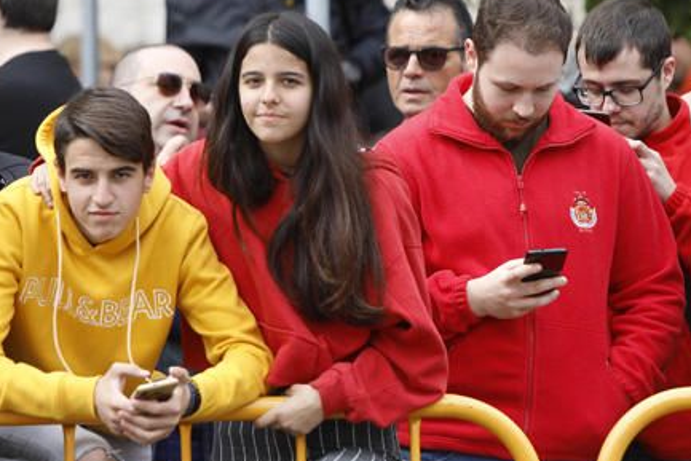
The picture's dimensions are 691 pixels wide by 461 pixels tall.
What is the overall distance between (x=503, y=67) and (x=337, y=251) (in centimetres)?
86

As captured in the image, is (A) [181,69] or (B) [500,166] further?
(A) [181,69]

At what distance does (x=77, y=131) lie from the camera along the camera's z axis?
9.92m

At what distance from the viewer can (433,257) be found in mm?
10812

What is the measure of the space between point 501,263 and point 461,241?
5.1 inches

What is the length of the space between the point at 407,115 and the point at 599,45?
1.34 m

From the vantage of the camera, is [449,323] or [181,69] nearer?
[449,323]

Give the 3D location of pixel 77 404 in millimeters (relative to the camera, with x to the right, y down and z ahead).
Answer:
(-554, 359, 9678)

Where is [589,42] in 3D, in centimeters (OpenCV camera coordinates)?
(61, -47, 1162)

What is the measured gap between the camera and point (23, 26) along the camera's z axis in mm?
13251

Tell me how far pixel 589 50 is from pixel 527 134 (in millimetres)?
772

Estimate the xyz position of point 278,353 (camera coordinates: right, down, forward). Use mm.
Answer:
(-144, 265, 10081)

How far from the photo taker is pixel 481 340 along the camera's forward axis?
34.9 feet

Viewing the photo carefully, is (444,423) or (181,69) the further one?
(181,69)

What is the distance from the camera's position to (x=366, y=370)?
32.9 ft

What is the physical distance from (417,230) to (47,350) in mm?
944

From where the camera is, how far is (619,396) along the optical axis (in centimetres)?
1072

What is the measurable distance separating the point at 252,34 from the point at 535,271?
829 mm

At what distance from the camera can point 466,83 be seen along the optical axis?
443 inches

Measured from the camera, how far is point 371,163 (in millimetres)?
10335

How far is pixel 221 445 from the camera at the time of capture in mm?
10310
